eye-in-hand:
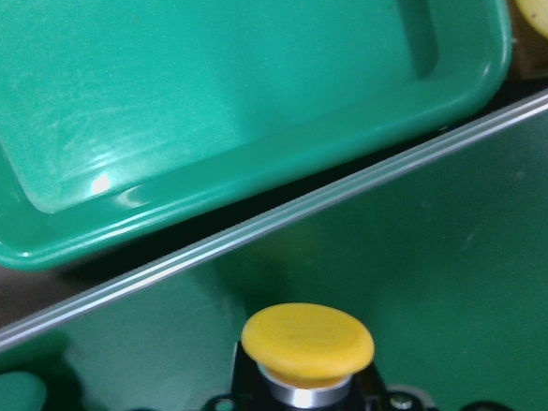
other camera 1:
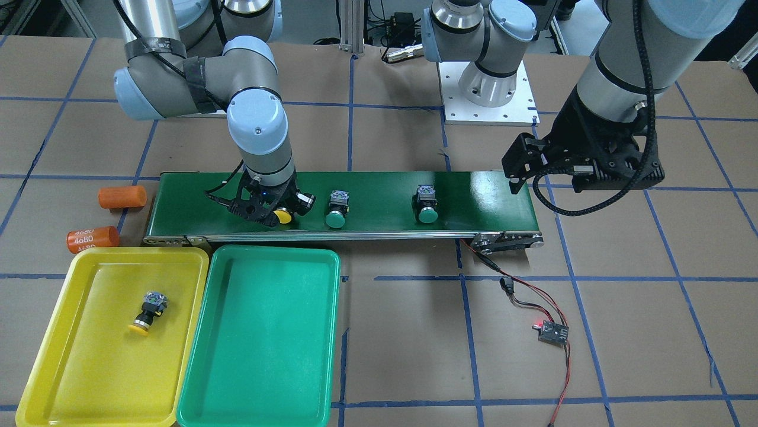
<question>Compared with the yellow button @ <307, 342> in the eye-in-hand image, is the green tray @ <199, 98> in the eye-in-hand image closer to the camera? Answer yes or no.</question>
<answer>no</answer>
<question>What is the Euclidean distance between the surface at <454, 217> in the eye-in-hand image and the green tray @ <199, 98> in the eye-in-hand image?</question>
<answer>0.125 m</answer>
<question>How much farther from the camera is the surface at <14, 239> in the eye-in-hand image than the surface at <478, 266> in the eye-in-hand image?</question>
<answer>0.037 m</answer>
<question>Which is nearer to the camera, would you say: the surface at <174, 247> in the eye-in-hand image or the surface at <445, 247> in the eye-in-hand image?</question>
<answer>the surface at <445, 247> in the eye-in-hand image</answer>
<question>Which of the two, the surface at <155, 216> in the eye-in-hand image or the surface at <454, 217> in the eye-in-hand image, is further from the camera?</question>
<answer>the surface at <155, 216> in the eye-in-hand image</answer>
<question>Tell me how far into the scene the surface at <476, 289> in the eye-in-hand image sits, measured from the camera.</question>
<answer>0.162 m</answer>
